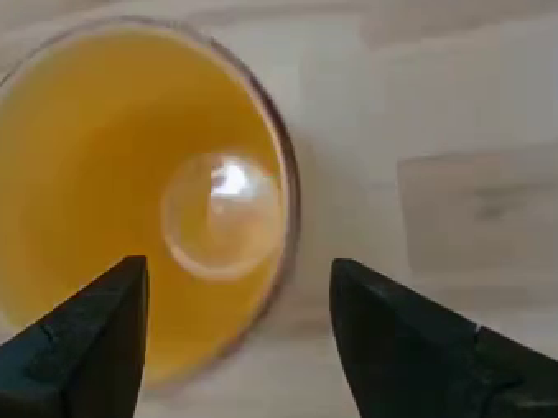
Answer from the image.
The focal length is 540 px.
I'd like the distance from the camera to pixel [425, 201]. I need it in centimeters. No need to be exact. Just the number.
20
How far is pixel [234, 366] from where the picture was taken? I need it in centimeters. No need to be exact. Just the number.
21
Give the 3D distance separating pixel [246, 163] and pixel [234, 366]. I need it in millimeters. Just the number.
81
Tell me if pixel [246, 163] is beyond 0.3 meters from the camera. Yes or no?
no
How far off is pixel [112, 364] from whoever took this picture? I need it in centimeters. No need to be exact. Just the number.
7
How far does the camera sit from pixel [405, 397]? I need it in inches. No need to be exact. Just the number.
3
